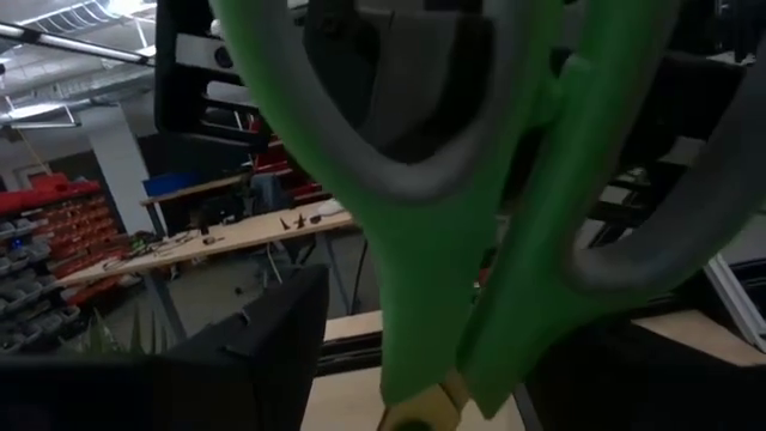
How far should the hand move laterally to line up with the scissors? 0.4 cm right
